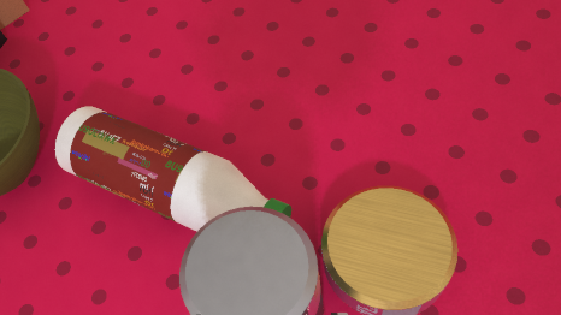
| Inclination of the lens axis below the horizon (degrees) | 59° |
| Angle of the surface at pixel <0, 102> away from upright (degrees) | 29° |
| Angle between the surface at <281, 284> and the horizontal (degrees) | 0° |
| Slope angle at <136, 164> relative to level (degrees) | 20° |
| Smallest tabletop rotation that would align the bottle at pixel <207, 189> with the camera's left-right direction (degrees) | 27° |
